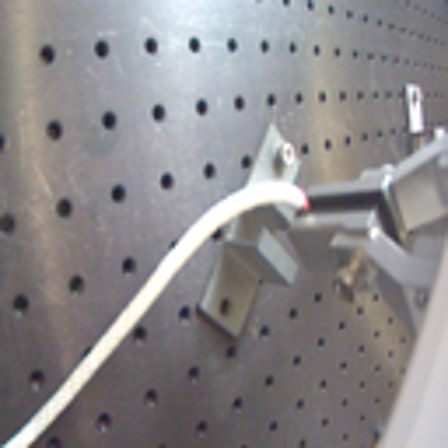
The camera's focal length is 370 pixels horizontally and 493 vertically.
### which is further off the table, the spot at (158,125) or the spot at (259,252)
The spot at (259,252) is higher.

